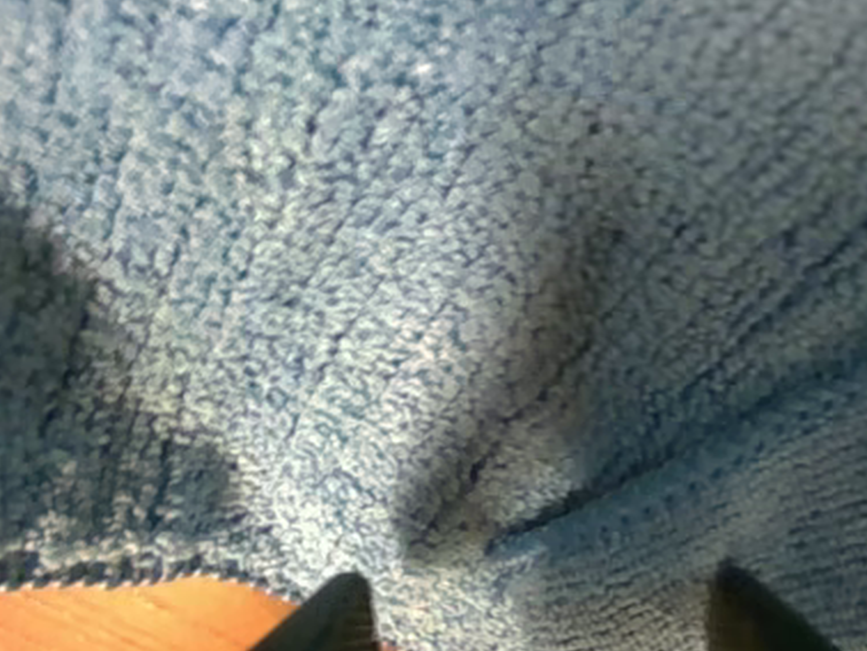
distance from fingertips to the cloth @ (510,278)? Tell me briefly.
45 millimetres from the fingertips.

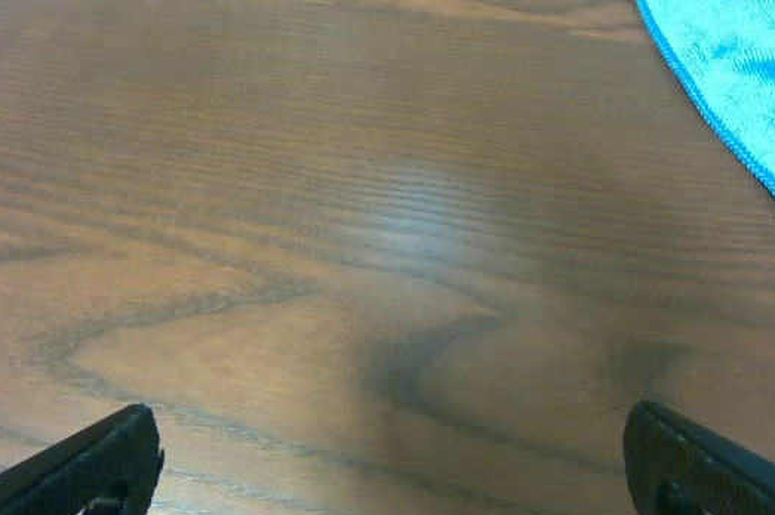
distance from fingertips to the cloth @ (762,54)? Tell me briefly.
303 millimetres from the fingertips.

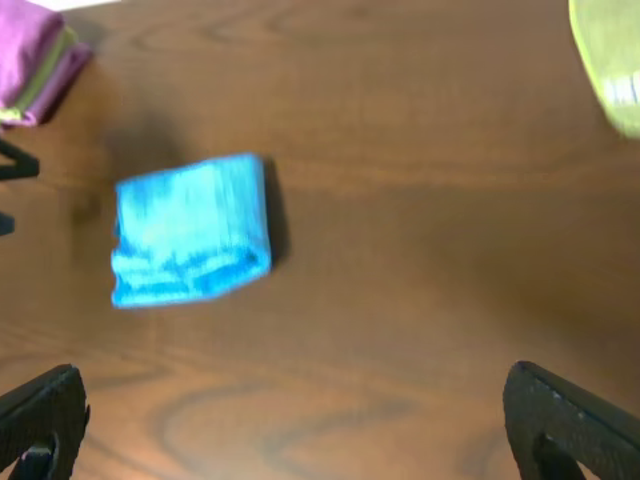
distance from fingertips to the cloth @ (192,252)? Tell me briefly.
284 millimetres from the fingertips.

